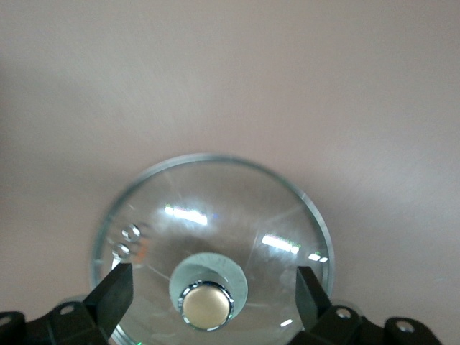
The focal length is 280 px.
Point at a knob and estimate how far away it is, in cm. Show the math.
Pixel: (206, 305)
Edges: (182, 306), (230, 306)
Size in the image = 230 - 182 = 48 px
True size ~ 3.9 cm
Depth = focal length * true size / size in the image = 280 * 3.9 / 48 = 22.8 cm
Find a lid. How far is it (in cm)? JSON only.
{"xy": [215, 208], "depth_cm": 27.5}
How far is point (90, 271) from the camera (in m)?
0.279
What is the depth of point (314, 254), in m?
0.282
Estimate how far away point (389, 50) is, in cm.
26.5
